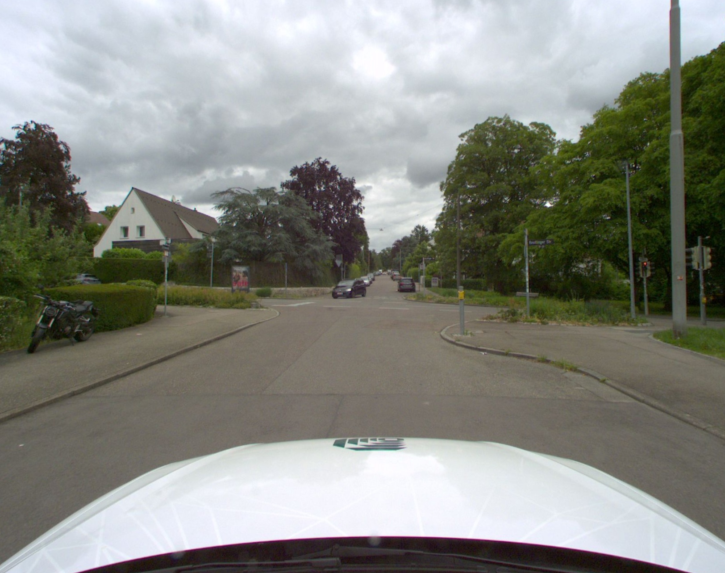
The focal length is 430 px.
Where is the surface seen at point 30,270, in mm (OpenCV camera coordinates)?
(-9736, -458, 12676)

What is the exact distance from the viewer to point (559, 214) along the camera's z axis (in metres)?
27.9

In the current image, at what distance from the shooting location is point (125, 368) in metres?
7.47

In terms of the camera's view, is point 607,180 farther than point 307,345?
Yes

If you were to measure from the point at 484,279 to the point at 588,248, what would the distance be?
885 inches

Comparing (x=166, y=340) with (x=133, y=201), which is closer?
(x=166, y=340)

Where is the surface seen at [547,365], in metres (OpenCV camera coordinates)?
(3.15, 1.31, 7.39)

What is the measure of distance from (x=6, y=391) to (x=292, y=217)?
35.0 metres

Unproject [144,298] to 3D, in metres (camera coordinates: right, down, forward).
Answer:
(-6.99, 0.37, 13.91)

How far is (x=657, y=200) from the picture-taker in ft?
82.4

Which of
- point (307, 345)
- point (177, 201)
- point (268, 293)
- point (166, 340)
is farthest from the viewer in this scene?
point (177, 201)

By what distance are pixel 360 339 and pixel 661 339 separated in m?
6.74

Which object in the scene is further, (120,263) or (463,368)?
(120,263)

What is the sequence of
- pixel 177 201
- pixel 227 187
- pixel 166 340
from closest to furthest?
pixel 166 340, pixel 227 187, pixel 177 201

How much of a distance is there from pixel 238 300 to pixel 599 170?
22666mm

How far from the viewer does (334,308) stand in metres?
20.4

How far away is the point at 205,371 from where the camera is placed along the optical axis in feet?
23.8

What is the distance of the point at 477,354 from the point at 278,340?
4.68m

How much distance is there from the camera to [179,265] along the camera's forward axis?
37.8 m

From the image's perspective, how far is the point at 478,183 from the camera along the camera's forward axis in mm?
38227

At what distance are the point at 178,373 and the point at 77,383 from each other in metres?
1.41

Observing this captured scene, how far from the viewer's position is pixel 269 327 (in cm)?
1356

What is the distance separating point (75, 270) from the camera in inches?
622
